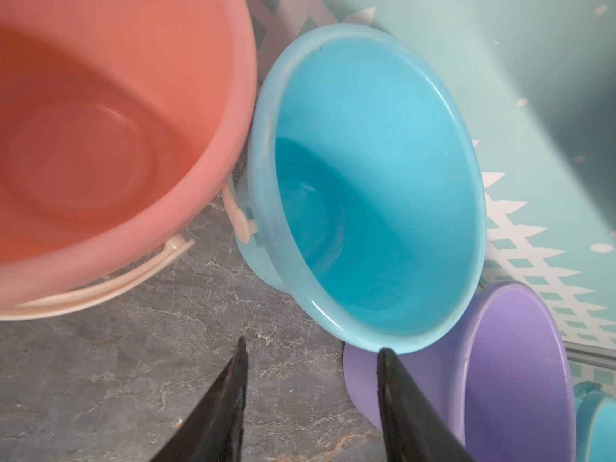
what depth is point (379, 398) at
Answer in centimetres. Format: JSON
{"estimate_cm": 8.3}

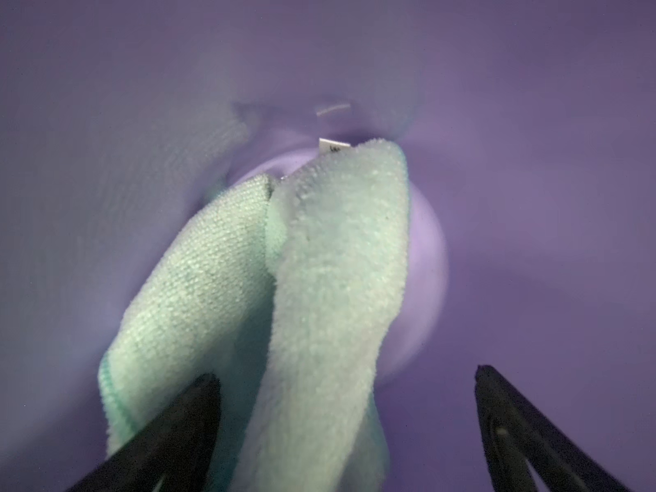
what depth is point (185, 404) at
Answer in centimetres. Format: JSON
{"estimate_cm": 7.9}

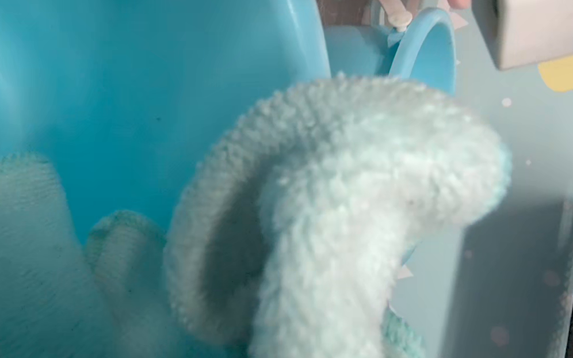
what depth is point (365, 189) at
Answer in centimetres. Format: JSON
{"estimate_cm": 6.0}

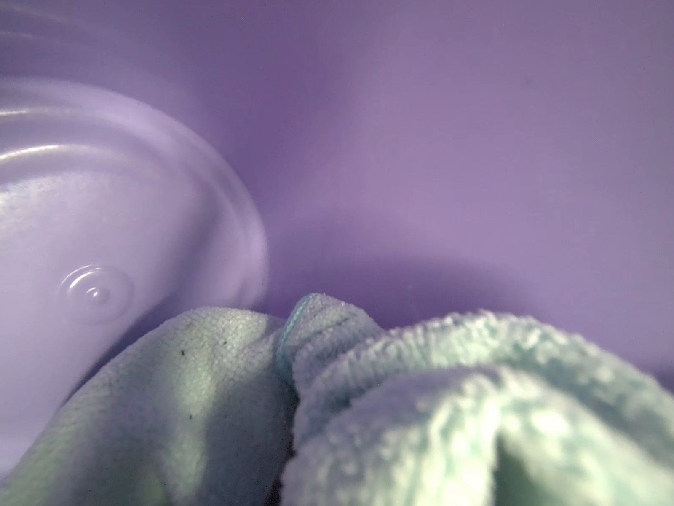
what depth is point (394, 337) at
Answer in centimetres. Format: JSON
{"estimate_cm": 6.9}

